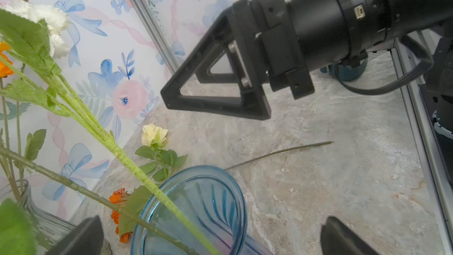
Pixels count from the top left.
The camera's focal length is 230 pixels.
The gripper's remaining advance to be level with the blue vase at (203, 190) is 9 cm.
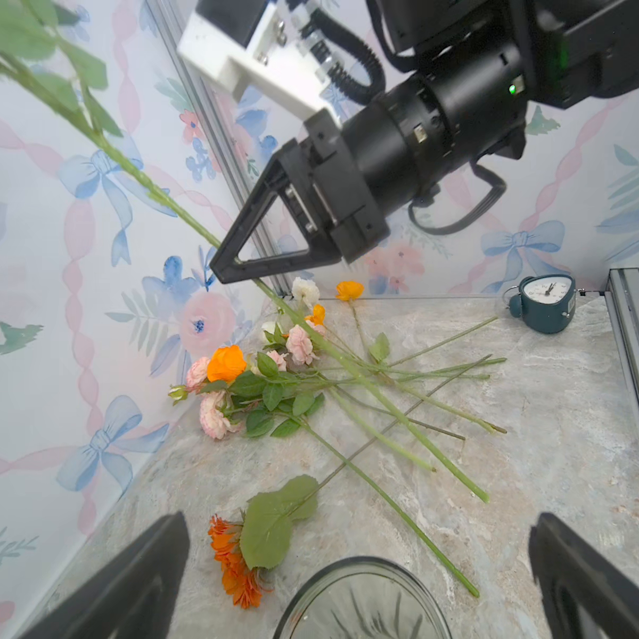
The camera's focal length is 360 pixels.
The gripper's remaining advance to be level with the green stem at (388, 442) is 31 cm.
